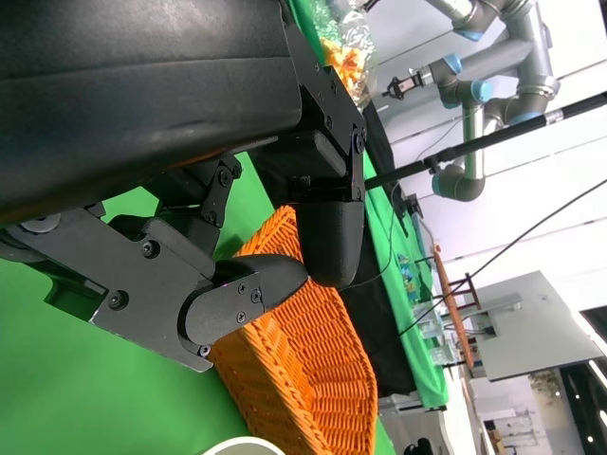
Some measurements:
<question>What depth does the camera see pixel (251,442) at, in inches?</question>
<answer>It's 9.8 in away.</answer>
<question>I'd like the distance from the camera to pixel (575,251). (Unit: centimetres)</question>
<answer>200.6 cm, roughly.</answer>
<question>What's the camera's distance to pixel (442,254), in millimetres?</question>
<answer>Pixel (442,254) sits about 2108 mm away.</answer>
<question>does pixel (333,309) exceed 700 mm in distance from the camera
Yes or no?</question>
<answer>No</answer>
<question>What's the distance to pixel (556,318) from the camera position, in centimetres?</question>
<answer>I'd estimate 136.6 cm.</answer>
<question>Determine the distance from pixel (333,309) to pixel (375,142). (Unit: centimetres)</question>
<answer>Straight line: 84.2 cm.</answer>
